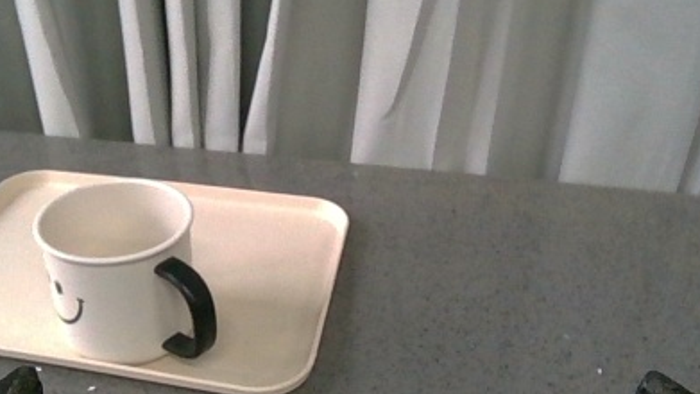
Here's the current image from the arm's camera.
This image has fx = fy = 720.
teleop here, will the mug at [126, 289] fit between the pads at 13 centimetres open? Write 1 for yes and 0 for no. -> 1
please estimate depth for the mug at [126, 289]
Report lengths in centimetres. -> 40.2 centimetres
